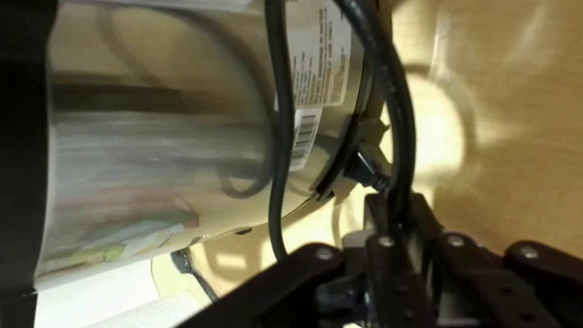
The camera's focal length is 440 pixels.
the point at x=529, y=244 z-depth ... 4.7 in
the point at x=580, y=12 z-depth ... 8.4 in
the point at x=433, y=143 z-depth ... 11.0 in
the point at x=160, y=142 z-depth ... 7.4 in
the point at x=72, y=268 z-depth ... 8.5 in
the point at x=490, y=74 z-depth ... 9.8 in
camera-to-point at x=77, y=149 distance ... 6.4 in
